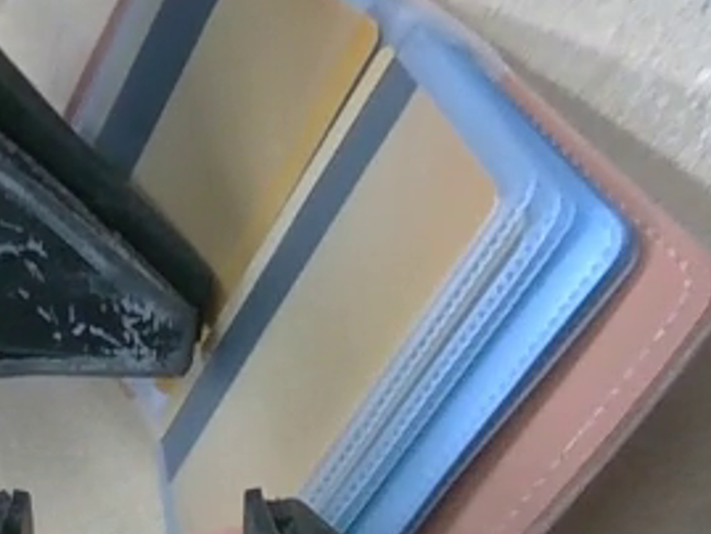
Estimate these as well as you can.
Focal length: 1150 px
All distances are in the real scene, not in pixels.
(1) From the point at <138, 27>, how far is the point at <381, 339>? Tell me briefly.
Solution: Approximately 100 mm.
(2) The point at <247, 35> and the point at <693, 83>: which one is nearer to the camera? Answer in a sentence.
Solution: It's the point at <693, 83>.
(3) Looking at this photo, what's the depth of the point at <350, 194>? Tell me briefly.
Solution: Somewhere near 189 mm.
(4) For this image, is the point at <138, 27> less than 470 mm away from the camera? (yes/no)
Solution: Yes.
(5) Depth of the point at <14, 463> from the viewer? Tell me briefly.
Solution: Around 276 mm.
